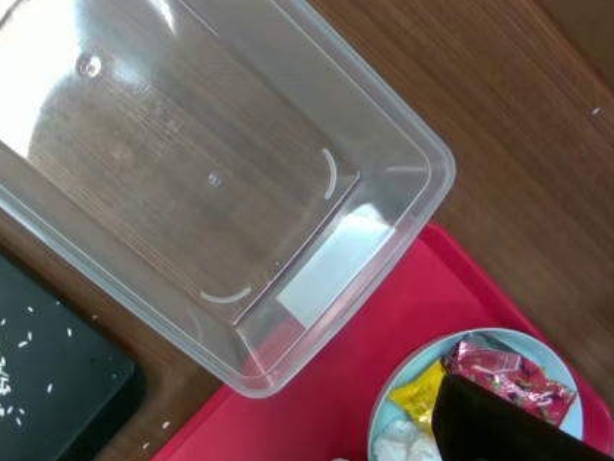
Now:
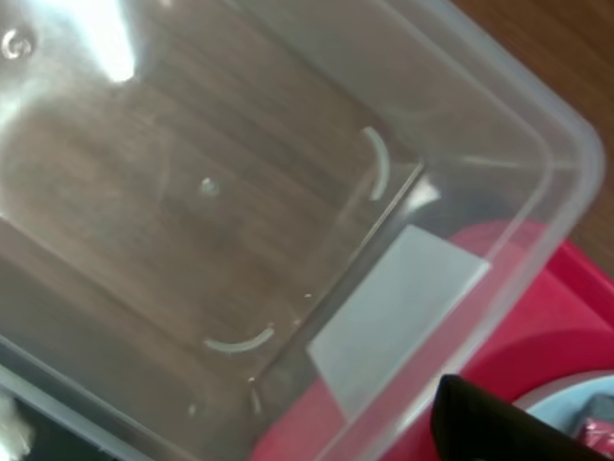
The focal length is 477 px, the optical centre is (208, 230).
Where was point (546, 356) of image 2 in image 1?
[437, 319]
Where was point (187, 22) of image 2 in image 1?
[208, 65]
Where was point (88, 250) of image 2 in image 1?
[121, 219]
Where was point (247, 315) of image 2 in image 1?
[233, 276]
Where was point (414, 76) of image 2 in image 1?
[356, 114]
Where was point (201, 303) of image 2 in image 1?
[200, 264]
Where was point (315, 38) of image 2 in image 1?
[293, 85]
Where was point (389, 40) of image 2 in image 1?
[342, 90]
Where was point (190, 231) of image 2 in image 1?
[197, 211]
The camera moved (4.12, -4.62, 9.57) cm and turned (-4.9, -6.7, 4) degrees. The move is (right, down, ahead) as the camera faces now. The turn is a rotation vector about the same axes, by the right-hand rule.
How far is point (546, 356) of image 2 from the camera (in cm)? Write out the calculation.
Match in image 1: (437, 319)
Lens distortion: small
Without the rotation = (437, 319) rotated by (4.9, 6.7, -4) degrees = (512, 263)
Parallax in y = 263 - 356 = -93 px
Pixels from centre = 263 - 230 = 33 px
Depth = (focal length * move down - pixels from centre * move ahead) / parallax = (477 * (-4.62) - 33 * 9.57) / (-93) = (-2203.74 - 315.81) / (-93) = -2519.55 / (-93) = 27.1 cm
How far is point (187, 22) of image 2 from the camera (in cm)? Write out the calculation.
Match in image 1: (208, 65)
Lens distortion: small
Without the rotation = (208, 65) rotated by (4.9, 6.7, -4) degrees = (252, 15)
Parallax in x = 252 - 187 = 65 px
Pixels from centre = 252 - 208 = 44 px
Depth = (focal length * move right - pixels from centre * move ahead) / parallax = (477 * 4.12 - 44 * 9.57) / 65 = (1965.24 - 421.08) / 65 = 1544.16 / 65 = 23.8 cm
